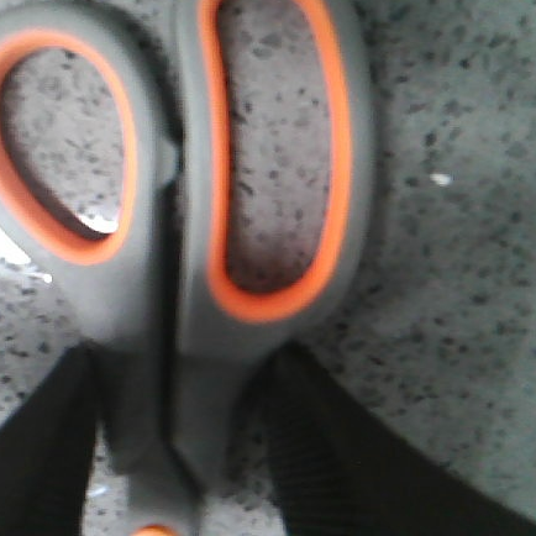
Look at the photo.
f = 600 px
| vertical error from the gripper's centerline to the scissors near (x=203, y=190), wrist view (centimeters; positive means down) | -3.8 |
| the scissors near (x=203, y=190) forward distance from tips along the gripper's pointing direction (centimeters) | 0.8 |
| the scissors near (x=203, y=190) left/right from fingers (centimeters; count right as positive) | 0.2 |
